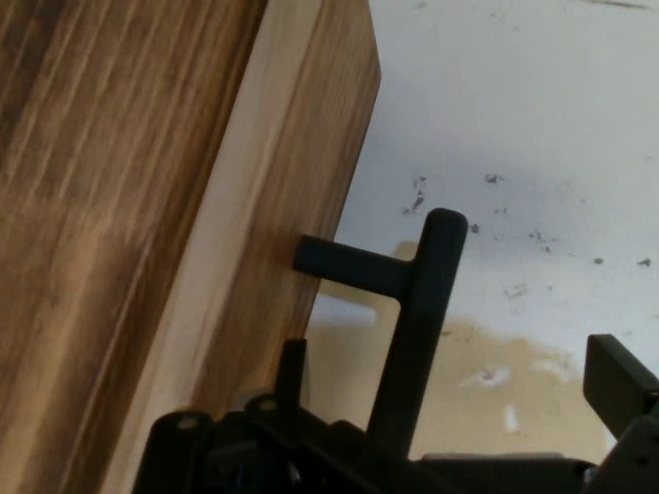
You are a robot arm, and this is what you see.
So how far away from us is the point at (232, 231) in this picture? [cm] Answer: 17.5 cm
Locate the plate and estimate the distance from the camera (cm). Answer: not in this picture
